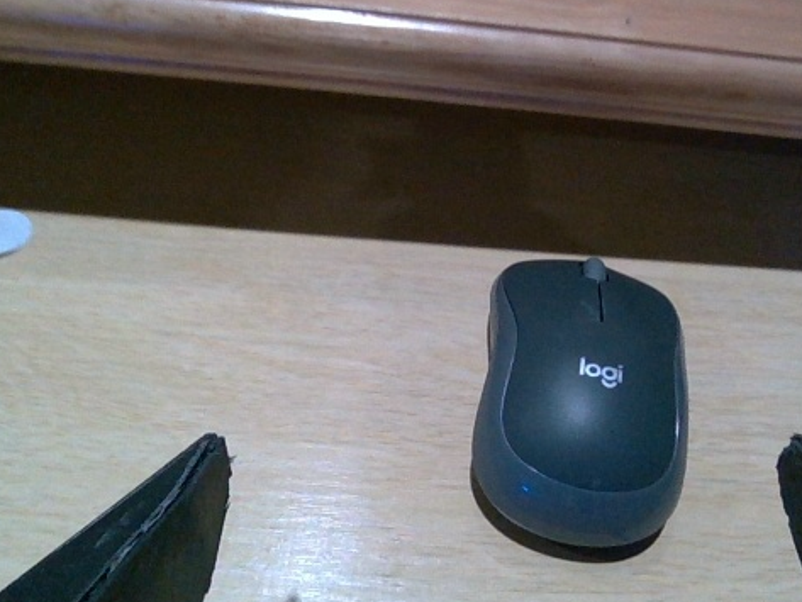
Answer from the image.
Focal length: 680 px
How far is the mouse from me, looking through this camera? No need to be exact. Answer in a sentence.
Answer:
Looking through the camera, the mouse is about 161 mm away.
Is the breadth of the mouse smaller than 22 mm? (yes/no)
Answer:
No
